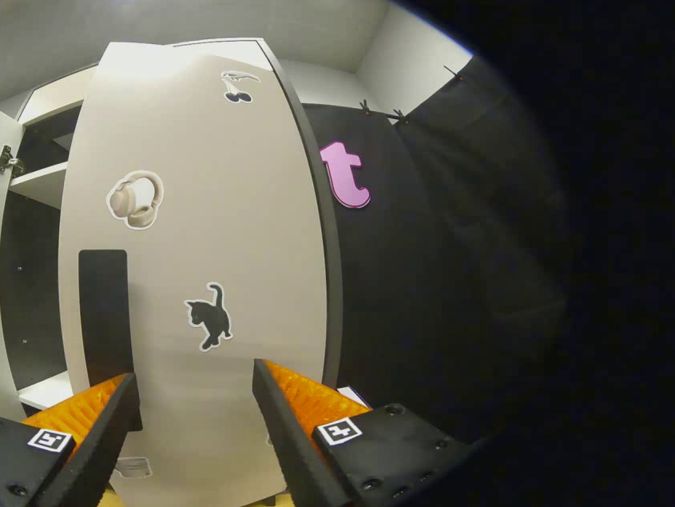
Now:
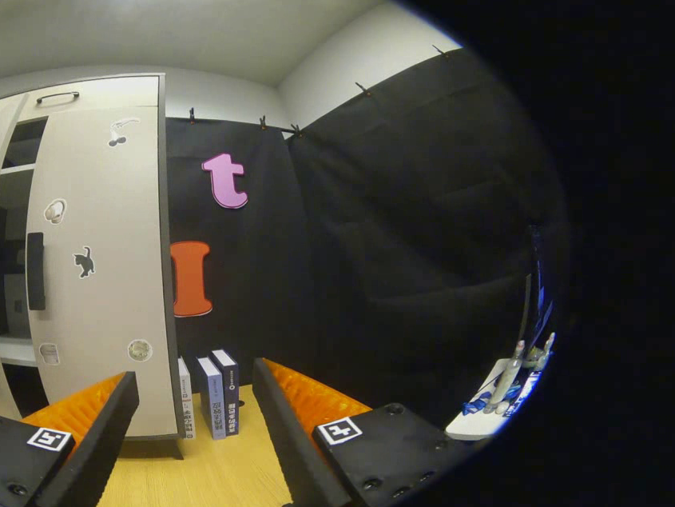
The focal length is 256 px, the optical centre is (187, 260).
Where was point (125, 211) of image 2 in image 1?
[270, 218]
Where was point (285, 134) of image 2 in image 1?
[391, 121]
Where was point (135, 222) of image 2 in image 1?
[289, 238]
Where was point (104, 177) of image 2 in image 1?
[225, 161]
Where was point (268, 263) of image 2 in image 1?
[397, 275]
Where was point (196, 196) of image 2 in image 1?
hidden
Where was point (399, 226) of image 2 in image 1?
[522, 231]
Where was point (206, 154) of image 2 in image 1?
[316, 143]
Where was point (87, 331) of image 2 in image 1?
[203, 410]
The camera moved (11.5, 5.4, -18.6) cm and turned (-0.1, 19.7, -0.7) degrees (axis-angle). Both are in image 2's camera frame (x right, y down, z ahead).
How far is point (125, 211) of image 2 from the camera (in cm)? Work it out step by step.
Same point in image 1: (270, 218)
Lens distortion: too large to triangulate
Estimated depth ≈ 47.1 cm
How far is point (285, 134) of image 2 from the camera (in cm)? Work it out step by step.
Same point in image 1: (391, 121)
Lens distortion: too large to triangulate
Estimated depth ≈ 123.8 cm
